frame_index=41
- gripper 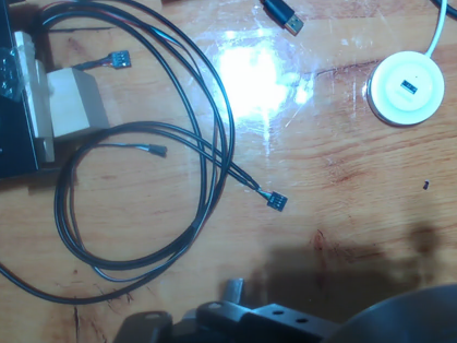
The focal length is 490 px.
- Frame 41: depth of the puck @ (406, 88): 39 cm.
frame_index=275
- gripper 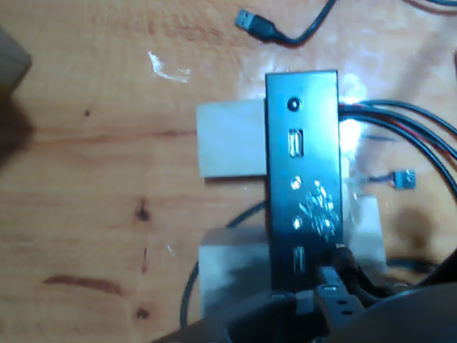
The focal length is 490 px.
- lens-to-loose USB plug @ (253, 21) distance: 36 cm.
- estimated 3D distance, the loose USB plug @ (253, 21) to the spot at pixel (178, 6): 6 cm.
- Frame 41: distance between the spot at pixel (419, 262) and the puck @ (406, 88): 15 cm.
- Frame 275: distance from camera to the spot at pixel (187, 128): 38 cm.
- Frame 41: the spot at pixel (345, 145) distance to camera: 42 cm.
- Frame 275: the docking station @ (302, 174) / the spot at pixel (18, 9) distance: 27 cm.
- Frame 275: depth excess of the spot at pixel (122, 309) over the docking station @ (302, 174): 10 cm.
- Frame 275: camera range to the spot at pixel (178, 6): 38 cm.
